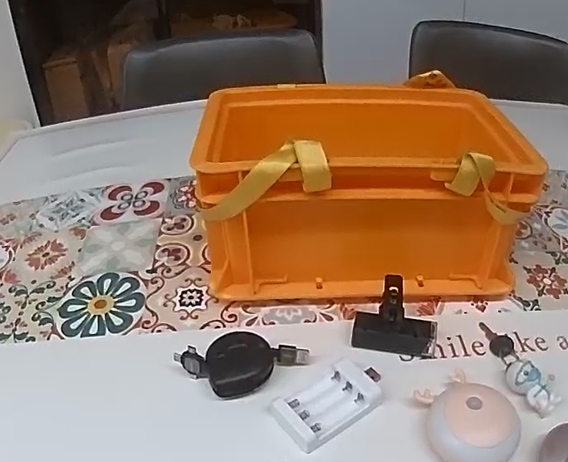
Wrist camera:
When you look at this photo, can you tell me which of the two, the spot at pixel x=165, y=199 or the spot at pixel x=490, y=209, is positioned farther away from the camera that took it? the spot at pixel x=165, y=199
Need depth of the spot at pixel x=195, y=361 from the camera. about 385 mm
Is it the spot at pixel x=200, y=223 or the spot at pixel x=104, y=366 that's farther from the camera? the spot at pixel x=200, y=223
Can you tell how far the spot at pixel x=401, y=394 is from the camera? about 381 mm
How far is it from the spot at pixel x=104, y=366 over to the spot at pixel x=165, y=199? about 275 mm
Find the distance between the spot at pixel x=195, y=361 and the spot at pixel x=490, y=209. about 269 mm
